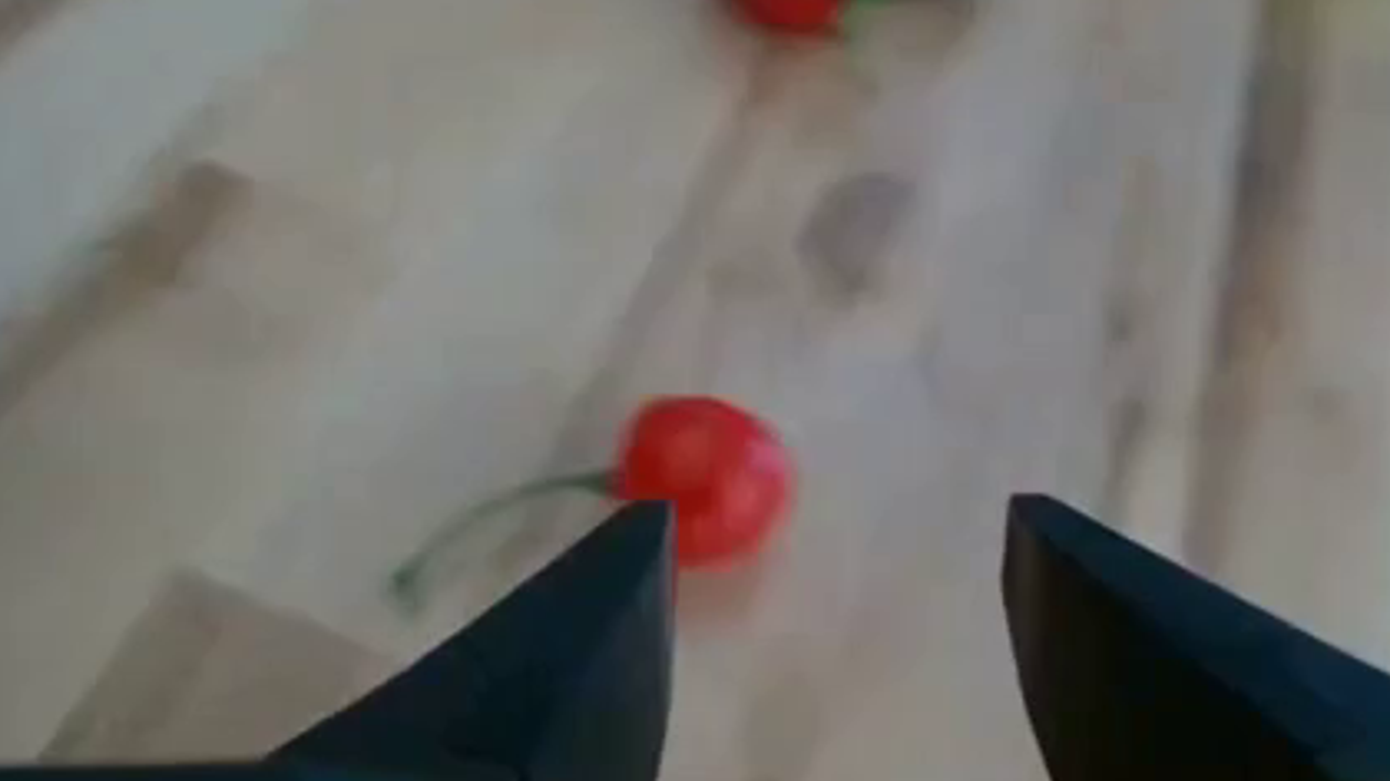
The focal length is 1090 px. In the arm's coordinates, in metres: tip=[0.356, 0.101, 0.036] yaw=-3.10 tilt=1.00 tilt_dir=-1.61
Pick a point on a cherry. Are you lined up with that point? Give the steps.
Cherry: pixel (703, 478)
Going straight down, the gripper lands at: (788, 694)
Offset right in the picture: about -0.013 m
Offset up in the picture: about 0.022 m
Picture right, in the arm's axes = (cos(yaw), sin(yaw)) = (cos(-3.10), sin(-3.10)) = (-0.999, -0.042)
Picture up, in the arm's axes = (-sin(yaw), cos(yaw)) = (0.042, -0.999)
Move = offset right * picture right + offset up * picture up = -0.013 * (-0.999, -0.042) + 0.022 * (0.042, -0.999) = (0.014, -0.021) m
Goal = tip + move = (0.356, 0.101) + (0.014, -0.021) = (0.370, 0.080) m
Distance to move = sqrt(0.014^2 + (-0.021)^2) = 0.025 m
Lined up (within 0.02 m)? 0.025 >= 0.02, so no
